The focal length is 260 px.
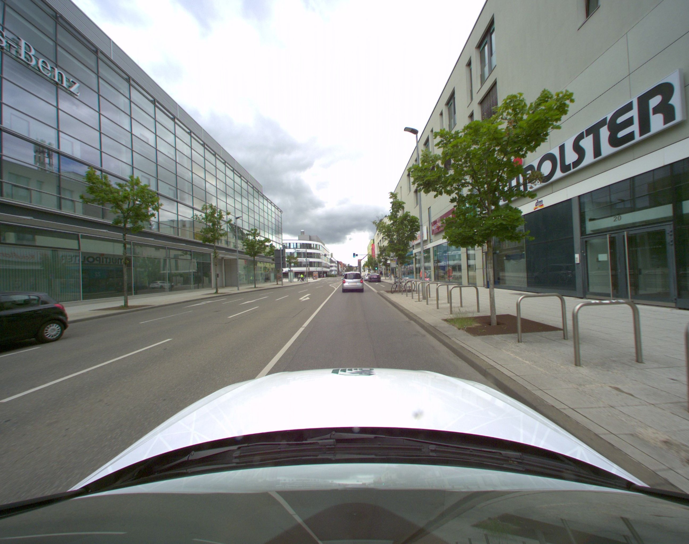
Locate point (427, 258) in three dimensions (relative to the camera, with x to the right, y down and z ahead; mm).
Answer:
(9933, -1531, 32588)

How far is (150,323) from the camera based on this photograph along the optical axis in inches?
374

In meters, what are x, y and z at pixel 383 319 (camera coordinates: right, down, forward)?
(1.10, 1.57, 8.27)

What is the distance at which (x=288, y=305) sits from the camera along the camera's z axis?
1237 cm

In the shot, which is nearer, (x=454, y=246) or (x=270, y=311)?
(x=454, y=246)

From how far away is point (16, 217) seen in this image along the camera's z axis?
12.7 m

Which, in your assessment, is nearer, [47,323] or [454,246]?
[454,246]

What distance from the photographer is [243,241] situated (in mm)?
31985

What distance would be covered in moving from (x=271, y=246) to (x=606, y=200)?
130 ft

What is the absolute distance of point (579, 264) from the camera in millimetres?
9412

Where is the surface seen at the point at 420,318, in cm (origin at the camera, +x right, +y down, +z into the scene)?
(208, 140, 758)

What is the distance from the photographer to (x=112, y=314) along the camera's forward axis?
12.0 m

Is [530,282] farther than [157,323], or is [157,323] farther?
[530,282]

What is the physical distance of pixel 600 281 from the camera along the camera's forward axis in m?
9.37

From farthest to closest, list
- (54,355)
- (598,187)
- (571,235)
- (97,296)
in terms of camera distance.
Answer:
(97,296) > (571,235) > (598,187) > (54,355)

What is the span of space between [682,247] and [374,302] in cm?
981

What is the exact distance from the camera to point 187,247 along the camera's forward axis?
2416 cm

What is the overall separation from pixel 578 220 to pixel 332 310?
9.69m

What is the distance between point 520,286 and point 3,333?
59.1 feet

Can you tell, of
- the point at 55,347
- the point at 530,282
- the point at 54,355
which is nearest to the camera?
the point at 54,355

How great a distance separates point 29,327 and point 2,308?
25.9 inches

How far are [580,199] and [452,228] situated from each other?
6.08 metres

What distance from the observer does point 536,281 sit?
11.8 m
